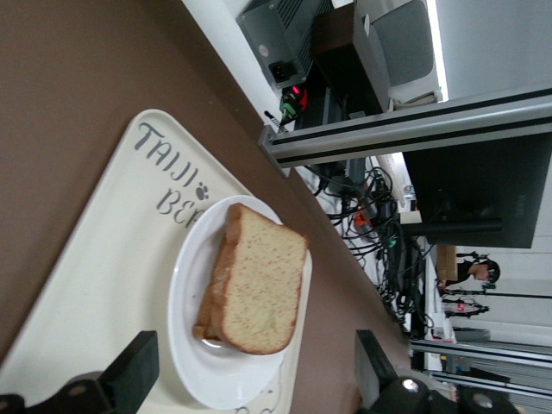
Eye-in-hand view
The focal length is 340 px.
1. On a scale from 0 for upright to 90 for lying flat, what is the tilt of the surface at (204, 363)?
62 degrees
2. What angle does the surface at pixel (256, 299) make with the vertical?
72 degrees
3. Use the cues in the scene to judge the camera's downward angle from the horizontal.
31 degrees
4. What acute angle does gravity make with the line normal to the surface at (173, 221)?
1 degree
